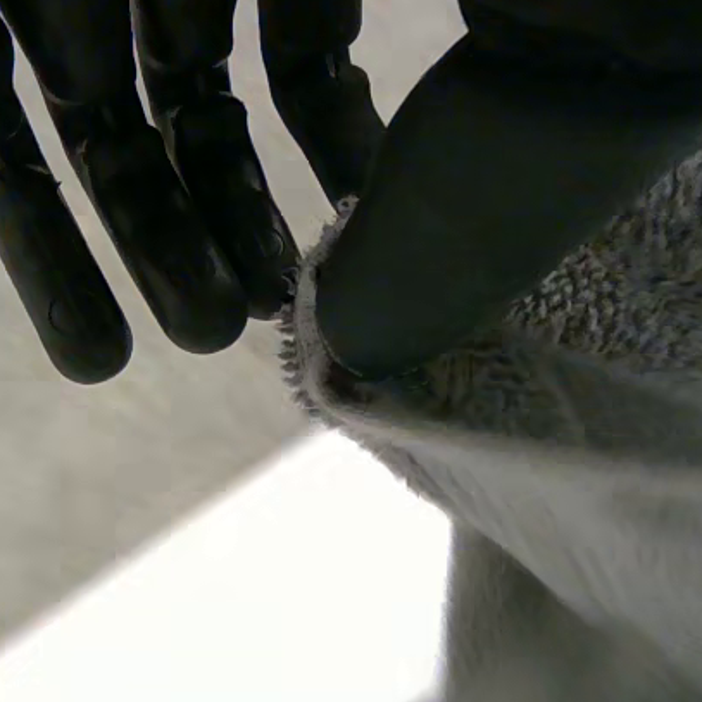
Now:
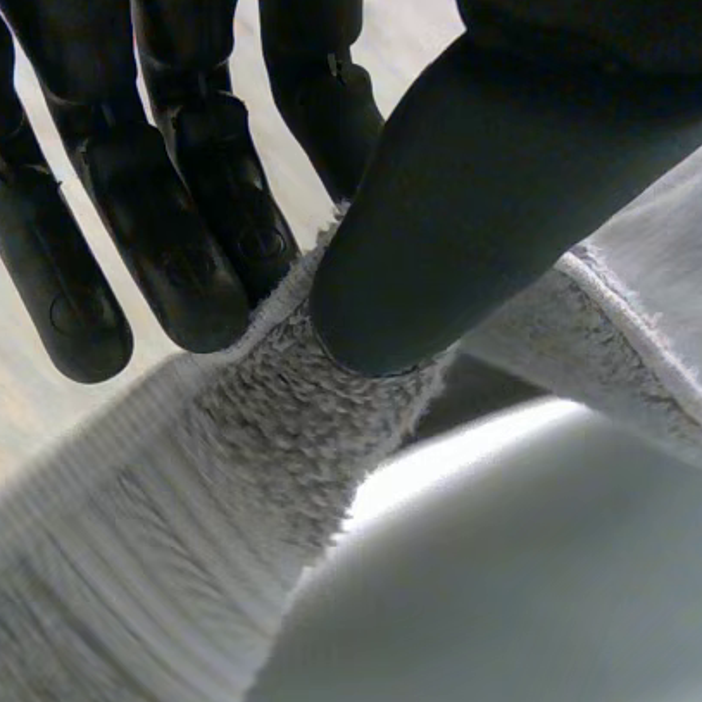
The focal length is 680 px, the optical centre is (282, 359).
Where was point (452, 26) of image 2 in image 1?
hidden
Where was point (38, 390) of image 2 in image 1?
out of view
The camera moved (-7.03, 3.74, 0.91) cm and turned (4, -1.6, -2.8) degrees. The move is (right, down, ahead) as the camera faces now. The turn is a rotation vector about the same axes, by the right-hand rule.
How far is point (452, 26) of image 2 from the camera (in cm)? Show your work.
Match in image 1: hidden, so can't triangulate
Depth ≈ 71.8 cm
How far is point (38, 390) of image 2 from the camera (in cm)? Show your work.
Match in image 1: out of view, so can't triangulate
Depth ≈ 59.3 cm
